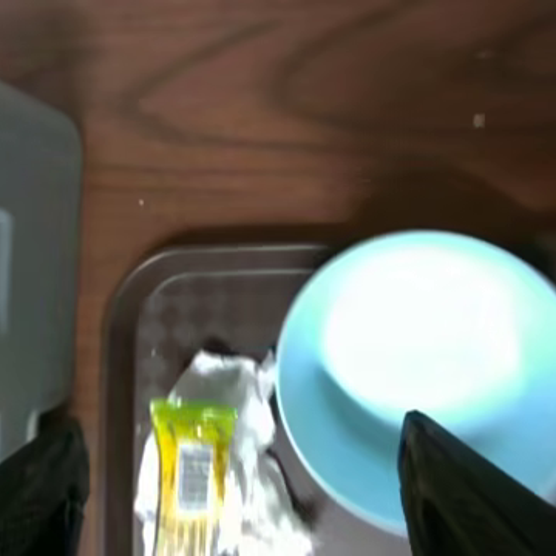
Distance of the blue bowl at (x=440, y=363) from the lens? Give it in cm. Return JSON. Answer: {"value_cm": 22.9}
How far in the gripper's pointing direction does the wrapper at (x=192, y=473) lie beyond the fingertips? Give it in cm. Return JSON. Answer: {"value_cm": 10.3}
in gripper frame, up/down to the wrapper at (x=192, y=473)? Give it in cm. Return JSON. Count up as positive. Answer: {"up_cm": -11.0}
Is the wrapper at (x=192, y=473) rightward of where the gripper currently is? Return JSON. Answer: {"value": false}
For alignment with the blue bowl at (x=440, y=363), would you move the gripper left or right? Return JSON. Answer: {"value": "right"}
